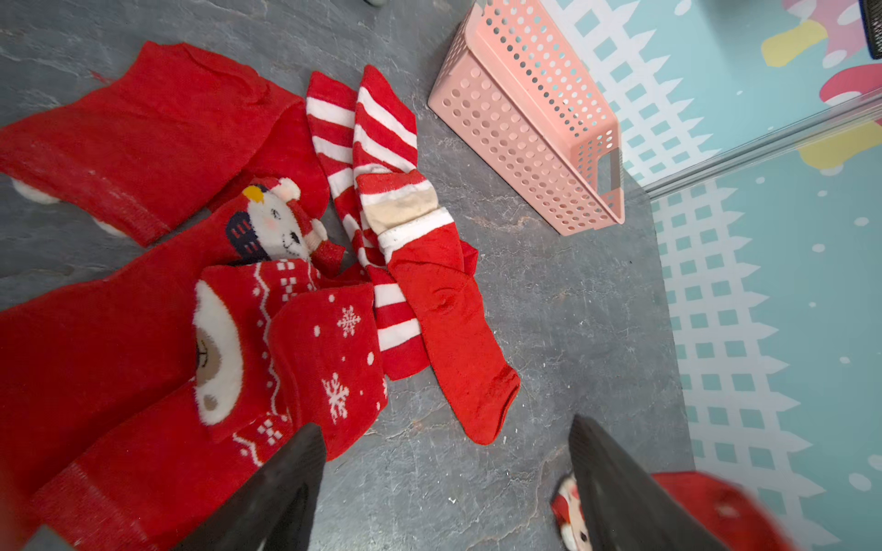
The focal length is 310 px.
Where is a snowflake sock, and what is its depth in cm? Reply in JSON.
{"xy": [323, 329], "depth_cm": 17.0}
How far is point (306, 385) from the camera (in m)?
0.15
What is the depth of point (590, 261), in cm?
50.6
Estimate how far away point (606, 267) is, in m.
0.54
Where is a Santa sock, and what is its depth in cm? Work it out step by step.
Pixel: (136, 152)
Endpoints: (116, 81), (194, 212)
Apparent size = √((194 − 116)² + (212 − 81)²) = 152 px
Actual size ≈ 8.5 cm
Distance from the camera = focal length × actual size ÷ apparent size = 310 × 8.5 ÷ 152 = 17.3 cm
